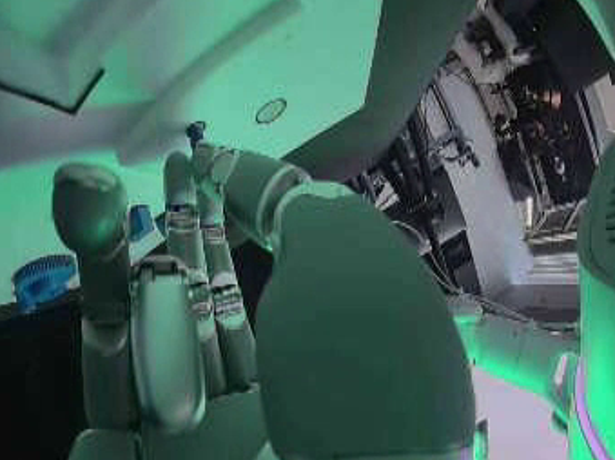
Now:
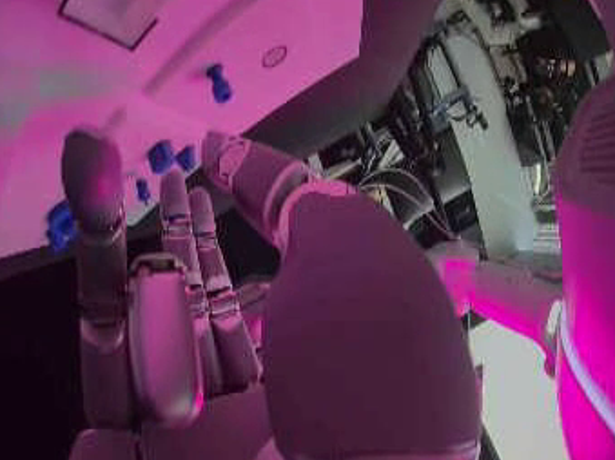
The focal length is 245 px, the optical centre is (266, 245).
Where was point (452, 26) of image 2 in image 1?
[444, 67]
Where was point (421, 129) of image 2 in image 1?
[417, 173]
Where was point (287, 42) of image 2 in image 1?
[286, 94]
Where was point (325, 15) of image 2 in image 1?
[331, 62]
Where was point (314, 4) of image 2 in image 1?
[320, 49]
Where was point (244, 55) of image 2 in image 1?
[233, 109]
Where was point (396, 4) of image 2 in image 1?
[407, 50]
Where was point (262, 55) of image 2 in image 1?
[256, 109]
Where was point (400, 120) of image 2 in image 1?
[395, 163]
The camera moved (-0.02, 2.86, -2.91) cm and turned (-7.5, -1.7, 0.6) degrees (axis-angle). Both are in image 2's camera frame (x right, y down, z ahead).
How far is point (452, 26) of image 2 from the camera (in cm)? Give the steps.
In image 1: (444, 67)
Lens distortion: too large to triangulate
Depth by eye ≈ 172.2 cm
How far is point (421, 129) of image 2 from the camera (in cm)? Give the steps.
In image 1: (417, 173)
Lens distortion: too large to triangulate
Depth by eye ≈ 52.8 cm
